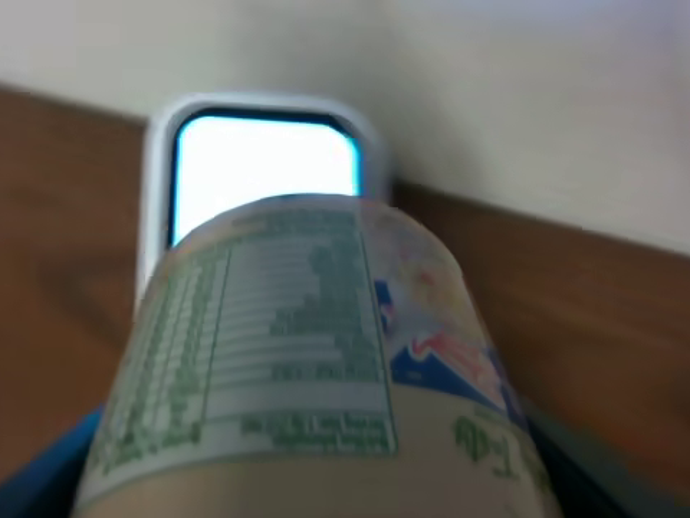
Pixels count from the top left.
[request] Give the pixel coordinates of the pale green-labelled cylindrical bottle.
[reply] (306, 359)
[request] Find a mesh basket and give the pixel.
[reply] Not visible.
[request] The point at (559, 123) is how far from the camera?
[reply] 11.1 in.
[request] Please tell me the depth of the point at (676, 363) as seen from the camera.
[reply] 10.9 in.
